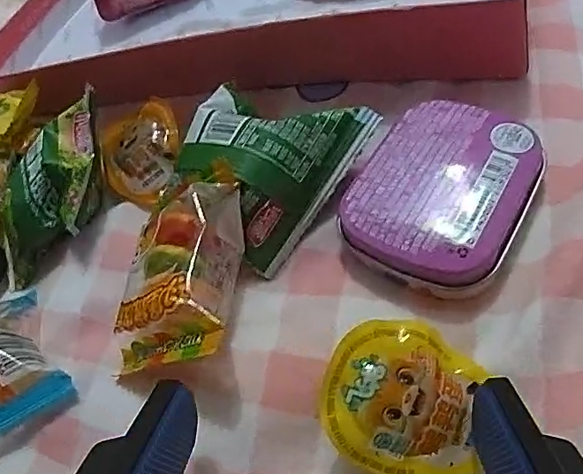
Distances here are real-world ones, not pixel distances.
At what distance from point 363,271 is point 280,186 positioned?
3.3cm

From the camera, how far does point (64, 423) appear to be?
0.152m

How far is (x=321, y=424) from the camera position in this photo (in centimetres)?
12.9

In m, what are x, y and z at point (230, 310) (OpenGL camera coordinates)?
(-0.018, -0.021, -0.157)

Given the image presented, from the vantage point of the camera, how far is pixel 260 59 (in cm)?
19.1

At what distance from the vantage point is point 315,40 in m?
0.178

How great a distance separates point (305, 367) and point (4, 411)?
0.097 meters

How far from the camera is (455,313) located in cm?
13.4

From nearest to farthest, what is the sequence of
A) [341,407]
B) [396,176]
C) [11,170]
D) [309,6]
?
[341,407]
[396,176]
[11,170]
[309,6]

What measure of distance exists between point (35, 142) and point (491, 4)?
0.172 metres

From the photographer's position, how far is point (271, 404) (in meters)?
0.136

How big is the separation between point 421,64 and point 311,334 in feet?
0.327

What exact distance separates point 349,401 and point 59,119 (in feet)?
0.516

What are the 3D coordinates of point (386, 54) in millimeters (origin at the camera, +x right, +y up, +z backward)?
(32, 63, -177)

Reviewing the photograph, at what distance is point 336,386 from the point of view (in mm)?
121

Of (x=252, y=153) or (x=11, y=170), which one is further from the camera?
(x=11, y=170)

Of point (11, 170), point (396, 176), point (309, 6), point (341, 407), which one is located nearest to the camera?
point (341, 407)

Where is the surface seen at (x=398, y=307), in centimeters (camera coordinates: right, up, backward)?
(2.8, -1.8, -14.0)

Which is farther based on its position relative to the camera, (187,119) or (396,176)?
(187,119)

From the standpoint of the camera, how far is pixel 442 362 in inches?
4.68

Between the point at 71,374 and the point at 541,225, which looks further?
the point at 71,374

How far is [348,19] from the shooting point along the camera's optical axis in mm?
167

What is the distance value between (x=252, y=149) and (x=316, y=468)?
87 mm
